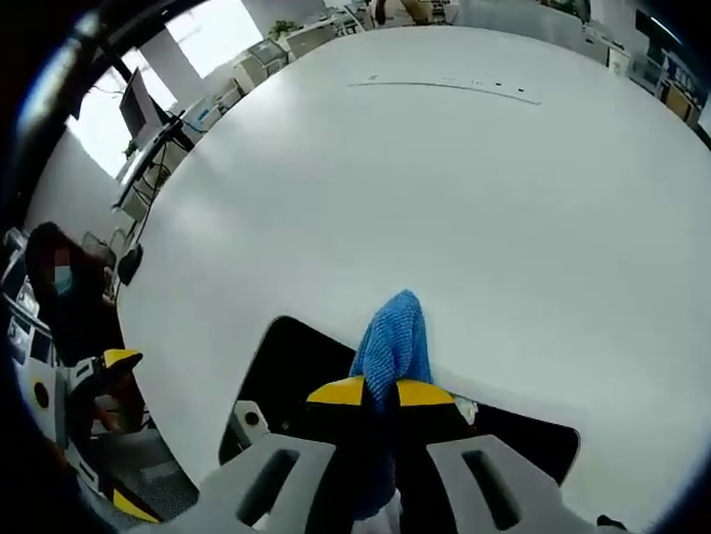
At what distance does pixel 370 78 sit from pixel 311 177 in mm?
262

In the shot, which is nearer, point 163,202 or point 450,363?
point 450,363

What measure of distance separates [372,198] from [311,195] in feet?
0.205

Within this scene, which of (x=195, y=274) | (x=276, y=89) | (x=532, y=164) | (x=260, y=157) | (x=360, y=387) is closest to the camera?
(x=360, y=387)

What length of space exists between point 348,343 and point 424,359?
5.1 cm

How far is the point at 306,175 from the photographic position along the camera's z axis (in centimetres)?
23.9

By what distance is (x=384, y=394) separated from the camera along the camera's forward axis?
0.299 ft

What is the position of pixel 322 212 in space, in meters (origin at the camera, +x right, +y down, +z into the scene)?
(-0.029, -0.048, 0.207)

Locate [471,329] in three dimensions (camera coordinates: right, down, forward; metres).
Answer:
(0.069, 0.037, 0.128)

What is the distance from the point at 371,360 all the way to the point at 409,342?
0.066ft

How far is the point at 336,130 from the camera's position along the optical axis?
26.6 centimetres

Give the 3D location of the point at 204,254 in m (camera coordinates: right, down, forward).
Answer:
(-0.178, -0.015, 0.244)

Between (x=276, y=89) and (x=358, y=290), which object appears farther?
(x=276, y=89)

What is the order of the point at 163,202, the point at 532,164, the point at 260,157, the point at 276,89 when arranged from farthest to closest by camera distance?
the point at 276,89
the point at 163,202
the point at 260,157
the point at 532,164

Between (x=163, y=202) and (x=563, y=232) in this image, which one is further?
(x=163, y=202)

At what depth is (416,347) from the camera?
0.369 ft

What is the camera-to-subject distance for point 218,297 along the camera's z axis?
0.679 feet

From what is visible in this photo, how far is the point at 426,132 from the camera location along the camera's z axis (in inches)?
8.52

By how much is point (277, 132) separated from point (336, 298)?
0.977 ft

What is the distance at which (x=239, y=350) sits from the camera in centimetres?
17.4

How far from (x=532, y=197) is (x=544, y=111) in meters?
0.179

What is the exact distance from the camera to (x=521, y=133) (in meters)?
0.181

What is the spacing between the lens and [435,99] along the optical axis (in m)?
0.244
